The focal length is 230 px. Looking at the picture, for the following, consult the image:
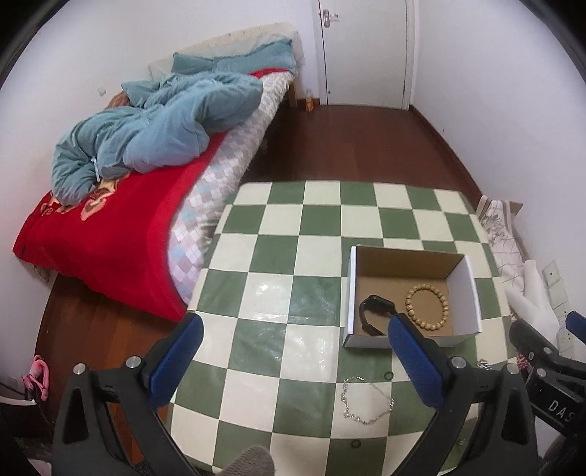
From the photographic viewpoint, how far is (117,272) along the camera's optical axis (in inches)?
18.16

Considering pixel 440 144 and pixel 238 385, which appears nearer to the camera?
pixel 238 385

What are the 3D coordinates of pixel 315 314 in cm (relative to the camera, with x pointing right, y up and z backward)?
(3.1, -9.6, -31.7)

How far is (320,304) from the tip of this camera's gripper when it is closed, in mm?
204

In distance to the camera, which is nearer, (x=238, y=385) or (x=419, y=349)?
(x=419, y=349)

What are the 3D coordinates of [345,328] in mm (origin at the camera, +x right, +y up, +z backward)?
(66, -105, -275)

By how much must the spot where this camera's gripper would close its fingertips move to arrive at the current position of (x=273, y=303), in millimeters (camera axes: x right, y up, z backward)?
(-32, -49, -203)

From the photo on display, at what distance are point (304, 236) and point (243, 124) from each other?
576mm

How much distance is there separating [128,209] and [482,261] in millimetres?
794

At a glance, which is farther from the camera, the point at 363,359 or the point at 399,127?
the point at 399,127

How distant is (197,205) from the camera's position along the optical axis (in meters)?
0.47

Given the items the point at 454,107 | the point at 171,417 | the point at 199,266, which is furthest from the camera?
the point at 454,107

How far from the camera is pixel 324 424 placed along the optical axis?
22.2cm

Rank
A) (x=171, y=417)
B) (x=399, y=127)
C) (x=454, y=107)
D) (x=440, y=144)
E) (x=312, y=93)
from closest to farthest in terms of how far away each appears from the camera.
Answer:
(x=171, y=417) → (x=454, y=107) → (x=440, y=144) → (x=399, y=127) → (x=312, y=93)

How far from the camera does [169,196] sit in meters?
0.44

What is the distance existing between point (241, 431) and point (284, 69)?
2000 millimetres

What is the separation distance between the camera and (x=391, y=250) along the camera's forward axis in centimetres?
29.1

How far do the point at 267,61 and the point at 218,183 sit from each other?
1.61m

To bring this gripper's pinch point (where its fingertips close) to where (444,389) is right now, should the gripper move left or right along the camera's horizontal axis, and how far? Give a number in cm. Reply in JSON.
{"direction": "right", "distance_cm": 5.3}

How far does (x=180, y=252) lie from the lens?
407mm

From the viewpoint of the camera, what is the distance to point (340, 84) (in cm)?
175.1

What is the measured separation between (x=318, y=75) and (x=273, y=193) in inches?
78.30

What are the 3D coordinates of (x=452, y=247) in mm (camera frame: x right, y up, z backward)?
(301, 3, -352)

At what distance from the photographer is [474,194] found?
100.4 cm

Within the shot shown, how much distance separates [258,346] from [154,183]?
470 mm

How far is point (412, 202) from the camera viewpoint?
42.8 centimetres

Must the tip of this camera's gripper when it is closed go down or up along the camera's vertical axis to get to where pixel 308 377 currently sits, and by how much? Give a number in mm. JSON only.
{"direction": "down", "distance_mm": 137}
